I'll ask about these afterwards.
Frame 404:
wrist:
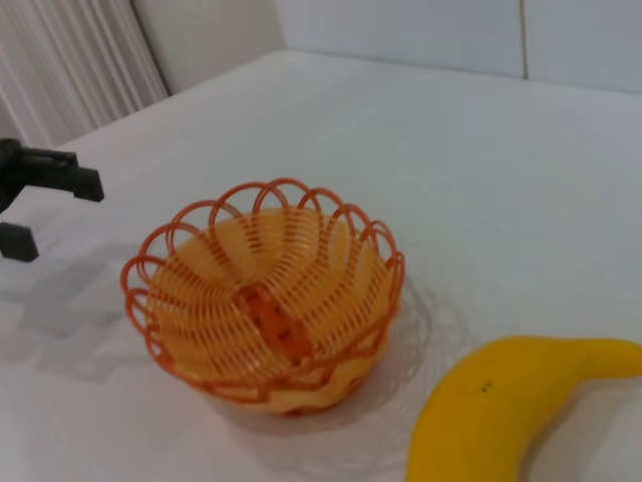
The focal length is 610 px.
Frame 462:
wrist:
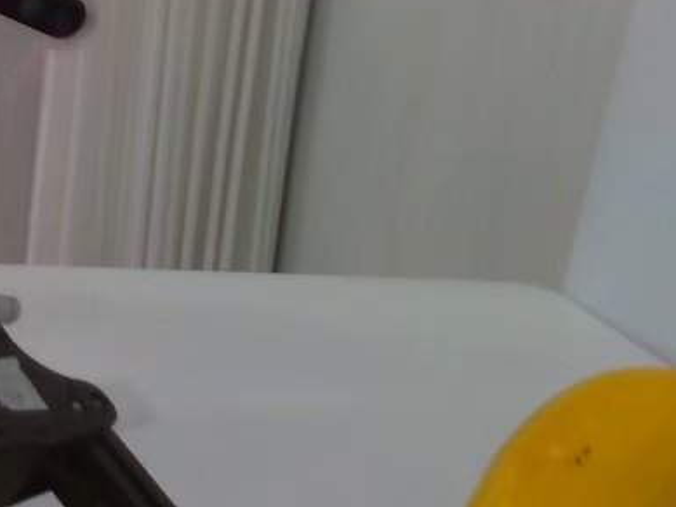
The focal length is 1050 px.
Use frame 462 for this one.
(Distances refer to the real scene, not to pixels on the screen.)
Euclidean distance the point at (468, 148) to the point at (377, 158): 29 centimetres
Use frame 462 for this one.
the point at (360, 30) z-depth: 157 centimetres
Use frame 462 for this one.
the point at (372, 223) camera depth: 149 centimetres
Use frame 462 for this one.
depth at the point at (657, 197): 66 centimetres
